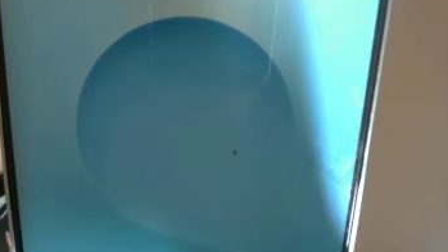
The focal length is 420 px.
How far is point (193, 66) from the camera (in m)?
0.07
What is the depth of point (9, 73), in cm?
7.5
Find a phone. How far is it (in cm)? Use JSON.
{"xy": [188, 32], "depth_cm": 7.1}
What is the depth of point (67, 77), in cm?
7.5
